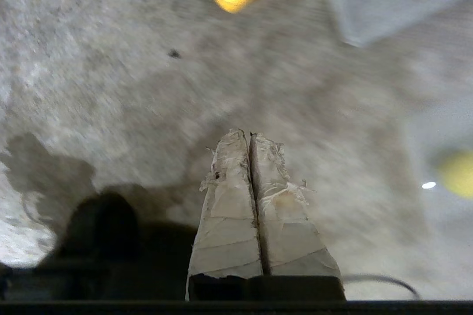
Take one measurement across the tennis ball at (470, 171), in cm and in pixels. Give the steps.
Physical size ≈ 6.8 cm
Edges: (470, 150), (470, 198)
Size in the image = 198 − 150 = 48 px
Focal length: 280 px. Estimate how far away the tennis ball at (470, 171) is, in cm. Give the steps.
Distance = focal length × physical size ÷ size in the image = 280 × 6.8 ÷ 48 = 39.7 cm
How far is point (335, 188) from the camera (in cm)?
47.6
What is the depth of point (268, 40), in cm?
35.8
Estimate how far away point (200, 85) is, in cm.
40.1
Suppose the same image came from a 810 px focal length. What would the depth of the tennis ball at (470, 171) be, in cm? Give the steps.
Distance = focal length × physical size ÷ size in the image = 810 × 6.8 ÷ 48 = 114.8 cm
